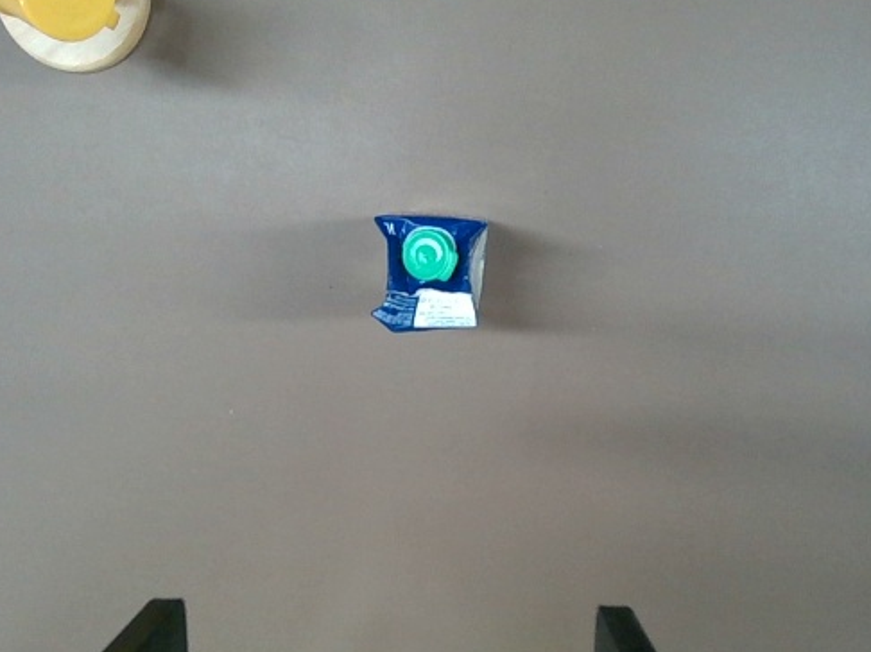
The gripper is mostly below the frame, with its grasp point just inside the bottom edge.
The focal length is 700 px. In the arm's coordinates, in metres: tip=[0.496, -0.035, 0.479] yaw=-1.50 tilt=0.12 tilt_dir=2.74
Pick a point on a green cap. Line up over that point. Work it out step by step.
Green cap: pixel (427, 248)
Where the gripper would land: (454, 344)
Error right in the picture: about -0.009 m
Error up in the picture: about 0.090 m
Picture right, in the arm's axes = (cos(yaw), sin(yaw)) = (cos(-1.50), sin(-1.50)) = (0.071, -0.997)
Picture up, in the arm's axes = (-sin(yaw), cos(yaw)) = (0.997, 0.071)
Move = error right * picture right + error up * picture up = -0.009 * (0.071, -0.997) + 0.090 * (0.997, 0.071) = (0.089, 0.015) m
Goal = tip + move = (0.496, -0.035) + (0.089, 0.015) = (0.585, -0.020) m
Length of the move = sqrt(0.089^2 + 0.015^2) = 0.090 m
Already lined up (within 0.02 m)? 0.090 >= 0.02, so no
